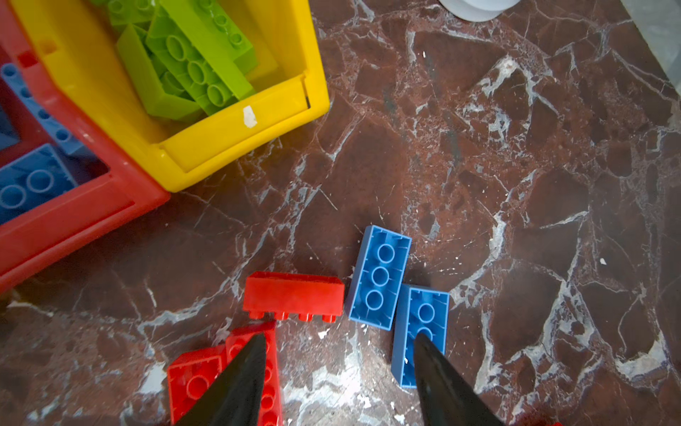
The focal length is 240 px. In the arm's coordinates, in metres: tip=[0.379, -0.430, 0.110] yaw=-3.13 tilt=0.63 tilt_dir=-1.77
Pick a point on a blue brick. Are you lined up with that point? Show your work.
Blue brick: at (420, 320)
Spot straight below the gripper: (324, 308)
Offset right in the image ~ 0.072 m
Offset up in the image ~ -0.013 m
Image right, in the arm's axes = (cos(yaw), sin(yaw)) = (cos(-3.13), sin(-3.13)) = (-1.000, -0.012)
Image up, in the arm's axes = (-sin(yaw), cos(yaw)) = (0.012, -1.000)
Move = offset right * image right + offset up * image up = 0.072 * (-1.000, -0.012) + (-0.013) * (0.012, -1.000) = (-0.072, 0.012) m
New position = tip + move = (0.379, -0.430) + (-0.072, 0.012) = (0.307, -0.418) m
Distance to move = sqrt((-0.072)**2 + 0.012**2) = 0.073 m
Lined up (within 0.02 m)? 0.073 >= 0.02, so no
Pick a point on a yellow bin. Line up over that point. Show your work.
Yellow bin: at (235, 144)
Spot straight below the gripper: (324, 308)
Offset right in the image ~ -0.059 m
Offset up in the image ~ 0.099 m
Image right, in the arm's axes = (cos(yaw), sin(yaw)) = (cos(-3.13), sin(-3.13)) = (-1.000, -0.012)
Image up, in the arm's axes = (-sin(yaw), cos(yaw)) = (0.012, -1.000)
Move = offset right * image right + offset up * image up = -0.059 * (-1.000, -0.012) + 0.099 * (0.012, -1.000) = (0.060, -0.098) m
New position = tip + move = (0.379, -0.430) + (0.060, -0.098) = (0.439, -0.528) m
Distance to move = sqrt(0.060**2 + (-0.098)**2) = 0.115 m
Lined up before moving (within 0.02 m)? 0.115 >= 0.02, so no
